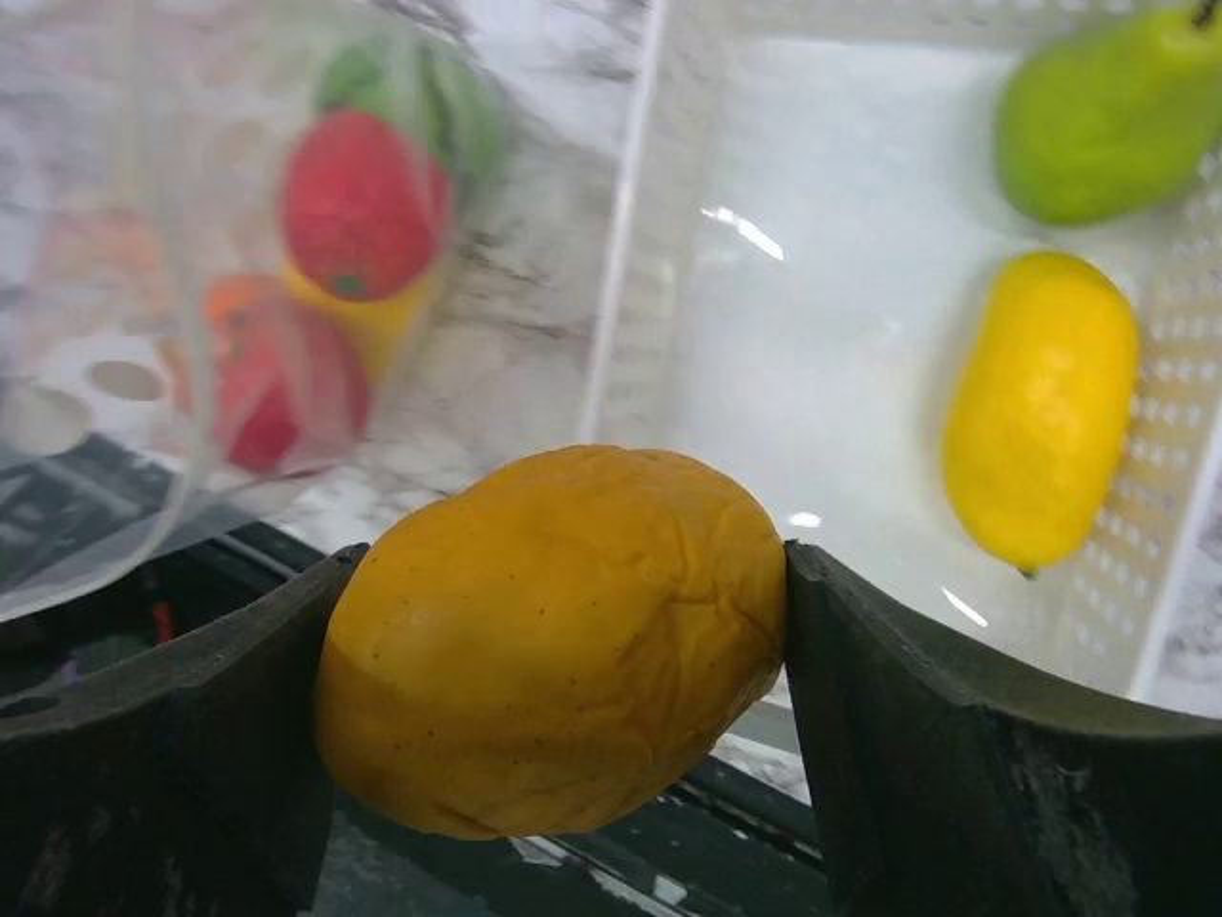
Which direction, right or left, would a robot push the basket at [812, 230] to get it to the green fruit at [1110, 119]?
A) right
B) left
Answer: A
relative to the yellow fruit at [1037, 425], is the basket at [812, 230] left or right in the picture?
A) left
B) right
Answer: A
Which direction on screen, down or up, brings the yellow fruit at [1037, 425] to the green fruit at [1110, 119]?
A) up
B) down
Answer: A
For moving the basket at [812, 230] to the yellow fruit at [1037, 425], state the direction in the image: up or down.
A) up
B) down
Answer: B
